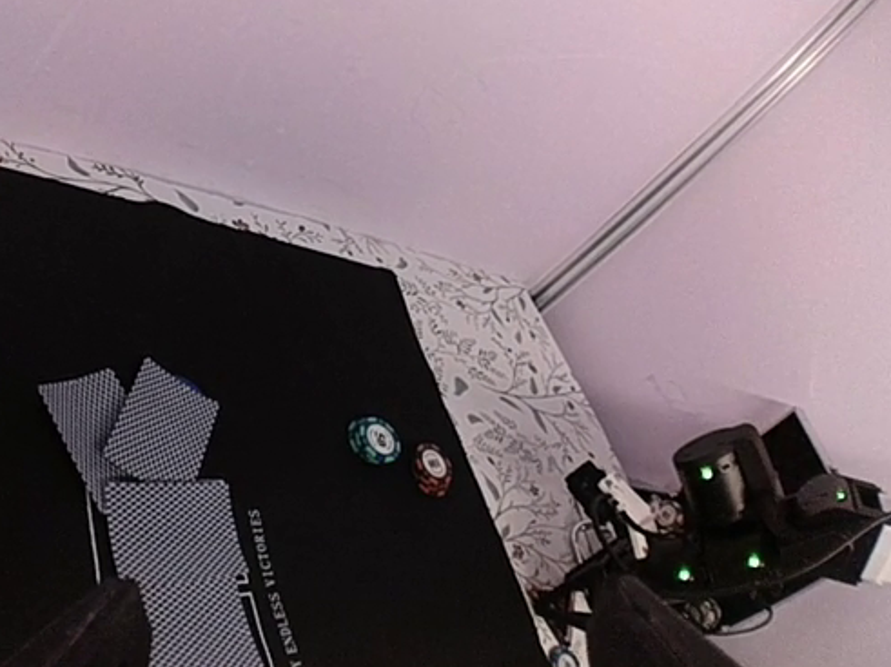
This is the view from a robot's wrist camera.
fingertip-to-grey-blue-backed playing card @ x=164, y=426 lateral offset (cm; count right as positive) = -13.1
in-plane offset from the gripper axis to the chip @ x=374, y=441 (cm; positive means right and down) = [0.5, 21.9]
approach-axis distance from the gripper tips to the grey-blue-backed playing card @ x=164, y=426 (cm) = 24.5
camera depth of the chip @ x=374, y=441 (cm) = 48.1
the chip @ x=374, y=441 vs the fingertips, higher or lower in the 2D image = higher
